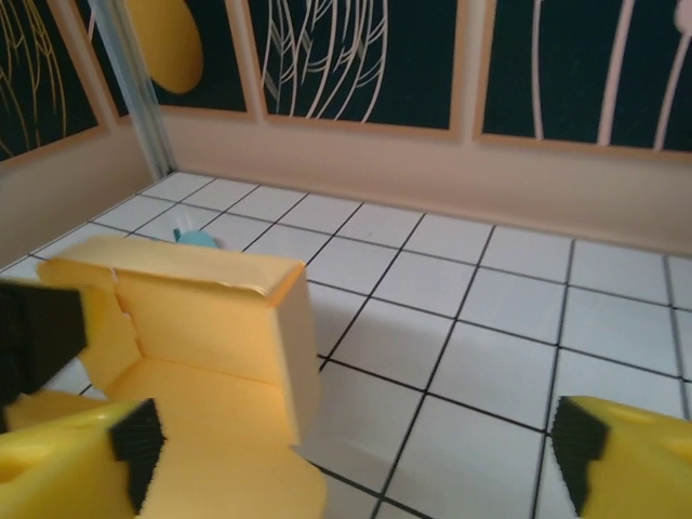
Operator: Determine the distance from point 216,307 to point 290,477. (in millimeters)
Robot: Around 107mm.
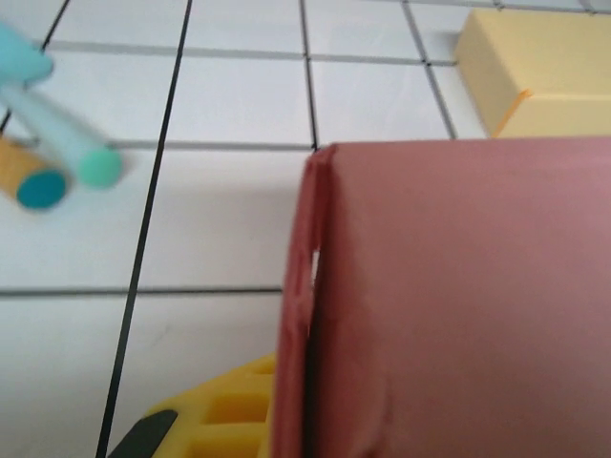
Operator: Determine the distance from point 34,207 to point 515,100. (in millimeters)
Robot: Around 292mm.
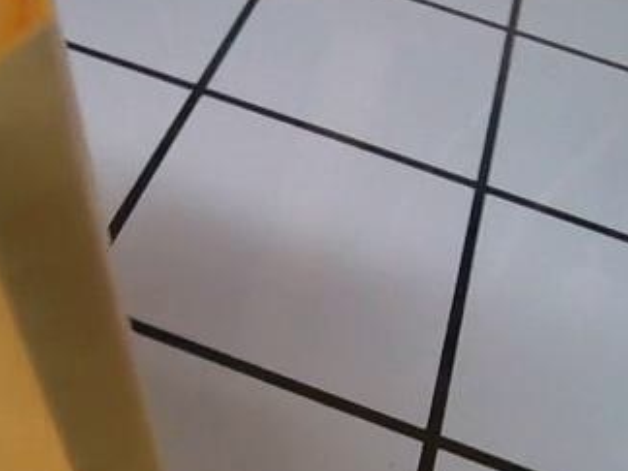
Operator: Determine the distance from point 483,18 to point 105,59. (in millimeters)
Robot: Around 160mm.
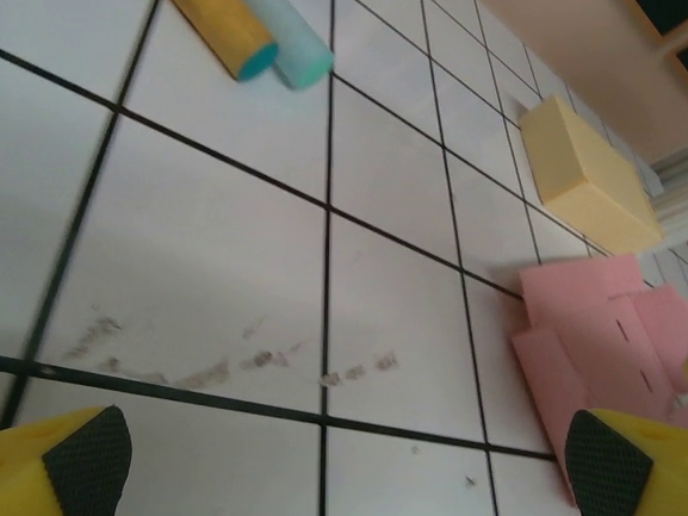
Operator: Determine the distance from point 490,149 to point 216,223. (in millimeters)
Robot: Around 276mm.
